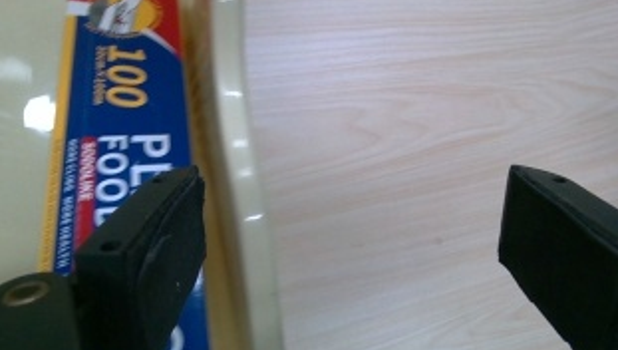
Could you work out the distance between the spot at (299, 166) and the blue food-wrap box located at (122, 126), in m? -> 0.148 metres.
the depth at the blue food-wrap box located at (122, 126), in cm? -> 17.2 centimetres.
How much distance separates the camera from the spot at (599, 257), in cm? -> 7.0 centimetres.
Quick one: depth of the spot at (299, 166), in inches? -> 11.9 inches.
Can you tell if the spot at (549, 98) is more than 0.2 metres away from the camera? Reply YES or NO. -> YES.
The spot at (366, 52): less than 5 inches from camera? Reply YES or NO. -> NO.
